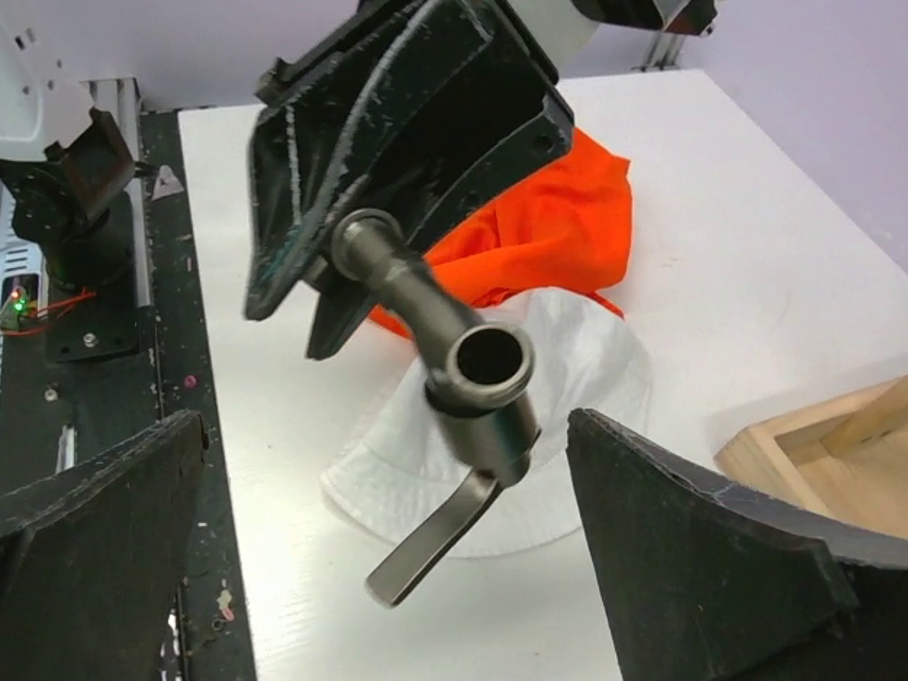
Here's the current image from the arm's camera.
The lateral offset of the white fabric at (396, 474) from the gripper fingertips is 0.005m right.
Along the gripper's pointing direction, the white fabric at (396, 474) lies ahead of the fingertips by 0.122m.
Counting only the direction the gripper points, the orange cloth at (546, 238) is ahead of the jaw tips by 0.340m.
The orange cloth is positioned to the gripper's right.
